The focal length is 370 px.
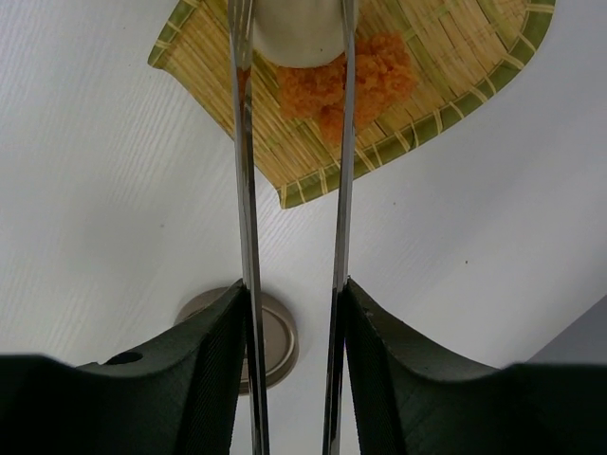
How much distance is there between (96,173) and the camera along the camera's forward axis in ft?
0.88

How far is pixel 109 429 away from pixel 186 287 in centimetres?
29.0

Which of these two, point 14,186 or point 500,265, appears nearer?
point 14,186

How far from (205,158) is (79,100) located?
3.50 inches

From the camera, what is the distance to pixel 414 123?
0.791ft

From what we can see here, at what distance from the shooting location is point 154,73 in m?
0.24

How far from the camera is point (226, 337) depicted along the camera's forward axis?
0.314 ft

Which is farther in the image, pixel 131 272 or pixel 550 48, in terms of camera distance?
pixel 131 272

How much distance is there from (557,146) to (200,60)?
0.874 ft

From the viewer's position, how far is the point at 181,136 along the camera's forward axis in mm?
260

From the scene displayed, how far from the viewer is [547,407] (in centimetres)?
3.2

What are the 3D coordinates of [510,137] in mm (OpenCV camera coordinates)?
(156, -70, 277)

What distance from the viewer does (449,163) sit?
0.28 m

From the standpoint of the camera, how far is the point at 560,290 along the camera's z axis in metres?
0.35

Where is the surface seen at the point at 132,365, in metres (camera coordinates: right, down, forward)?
(-0.030, 0.024, 0.064)

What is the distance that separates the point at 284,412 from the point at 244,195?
26.1cm

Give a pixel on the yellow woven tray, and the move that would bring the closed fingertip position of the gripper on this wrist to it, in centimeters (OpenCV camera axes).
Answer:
(446,57), offset (9.5, -13.1, 8.6)

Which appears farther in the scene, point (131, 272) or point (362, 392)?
point (131, 272)
